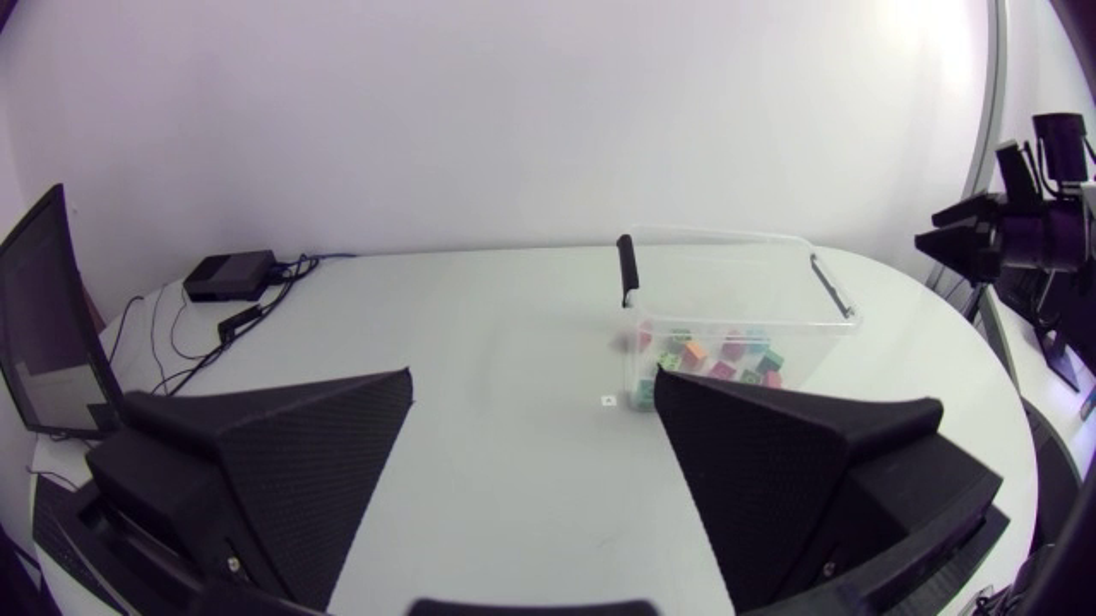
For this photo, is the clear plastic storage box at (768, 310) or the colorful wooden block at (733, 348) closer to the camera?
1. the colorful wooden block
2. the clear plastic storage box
1.
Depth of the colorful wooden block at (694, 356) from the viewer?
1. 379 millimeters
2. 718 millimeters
1.
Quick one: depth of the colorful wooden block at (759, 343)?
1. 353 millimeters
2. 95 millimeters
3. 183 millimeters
1.
